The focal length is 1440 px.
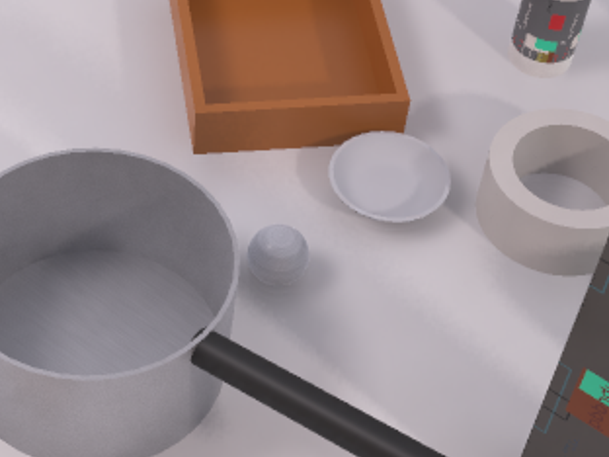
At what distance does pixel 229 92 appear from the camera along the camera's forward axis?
3.415 feet

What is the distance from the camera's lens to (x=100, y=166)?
0.88 metres

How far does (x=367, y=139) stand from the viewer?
1005 millimetres

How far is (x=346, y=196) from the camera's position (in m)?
0.98

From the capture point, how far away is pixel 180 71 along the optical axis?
1054mm

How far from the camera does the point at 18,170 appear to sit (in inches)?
33.66

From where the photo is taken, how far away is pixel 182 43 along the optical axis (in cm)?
102.7

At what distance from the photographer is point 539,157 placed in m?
1.01
